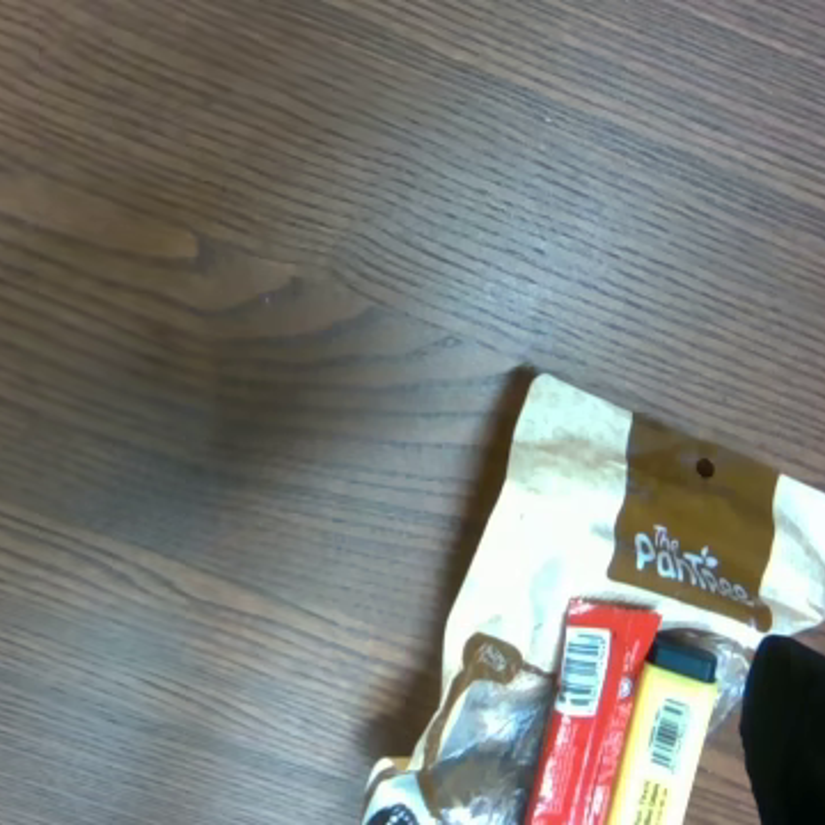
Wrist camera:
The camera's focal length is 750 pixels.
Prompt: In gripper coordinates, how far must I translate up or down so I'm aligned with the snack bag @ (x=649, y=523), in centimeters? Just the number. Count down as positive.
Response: 7.9

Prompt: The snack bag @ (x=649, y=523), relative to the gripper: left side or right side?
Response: right

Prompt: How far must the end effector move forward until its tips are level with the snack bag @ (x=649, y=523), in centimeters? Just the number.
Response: 15.0

